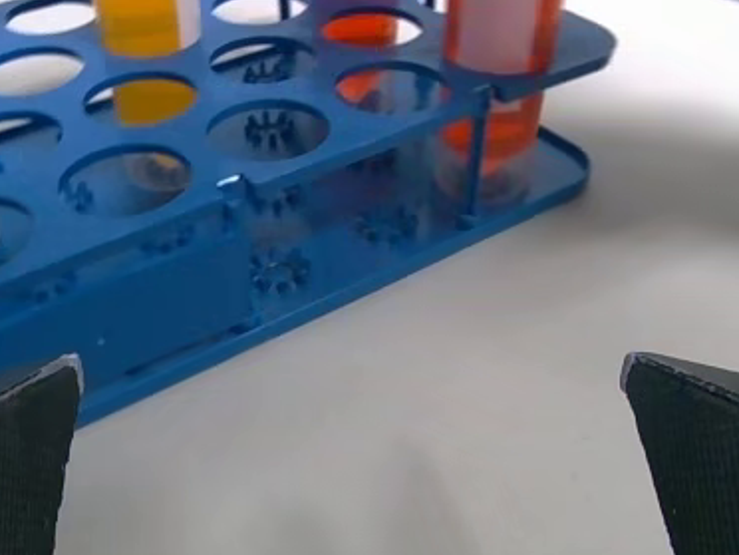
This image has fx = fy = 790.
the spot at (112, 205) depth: 7in
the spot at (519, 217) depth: 9in
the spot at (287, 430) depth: 7in
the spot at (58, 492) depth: 3in
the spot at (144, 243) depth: 6in
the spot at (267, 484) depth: 6in
